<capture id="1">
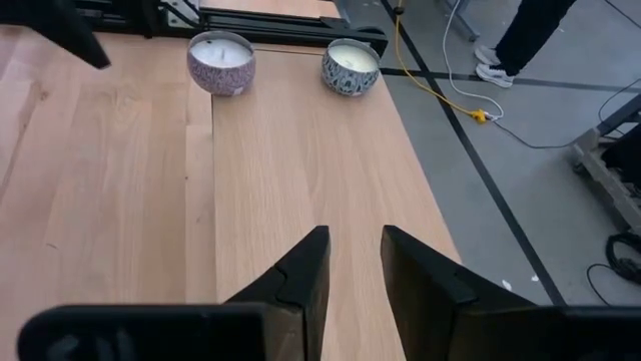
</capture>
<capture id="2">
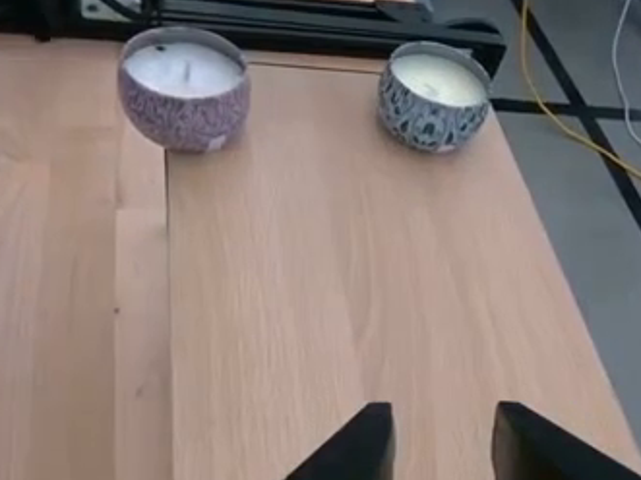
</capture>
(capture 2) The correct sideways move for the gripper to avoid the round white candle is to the right.
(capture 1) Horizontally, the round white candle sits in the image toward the left.
